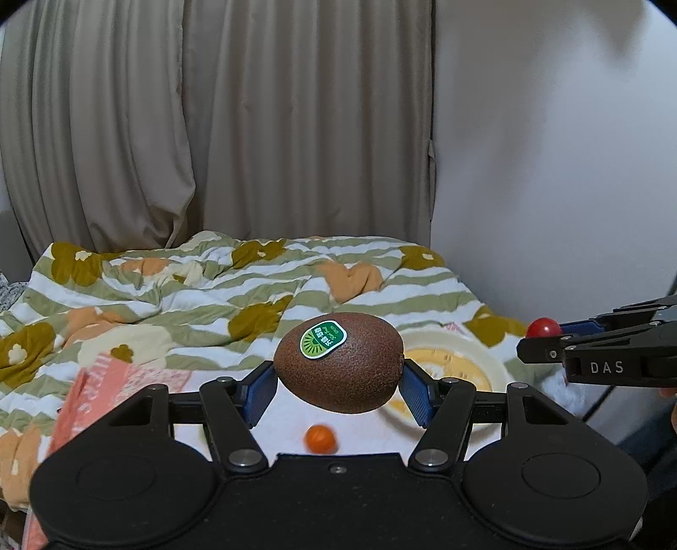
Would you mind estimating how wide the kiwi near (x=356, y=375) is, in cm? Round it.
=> 6 cm
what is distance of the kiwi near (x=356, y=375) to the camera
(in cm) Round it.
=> 12 cm
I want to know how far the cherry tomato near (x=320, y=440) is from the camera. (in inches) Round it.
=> 12 in
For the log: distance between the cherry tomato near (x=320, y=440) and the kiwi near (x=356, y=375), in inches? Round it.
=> 9 in
